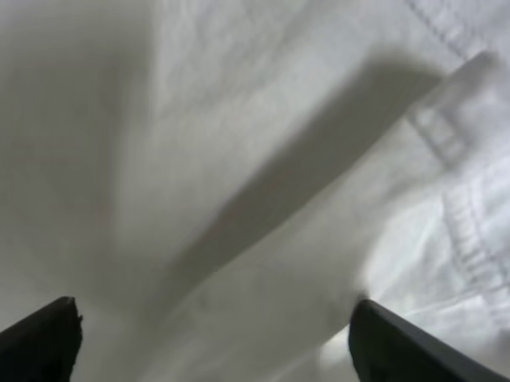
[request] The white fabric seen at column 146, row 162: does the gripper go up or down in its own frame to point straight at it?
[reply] It's up.
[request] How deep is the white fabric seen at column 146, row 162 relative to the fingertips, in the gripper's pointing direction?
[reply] Still 50 mm.
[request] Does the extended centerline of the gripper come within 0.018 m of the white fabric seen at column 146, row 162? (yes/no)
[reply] No
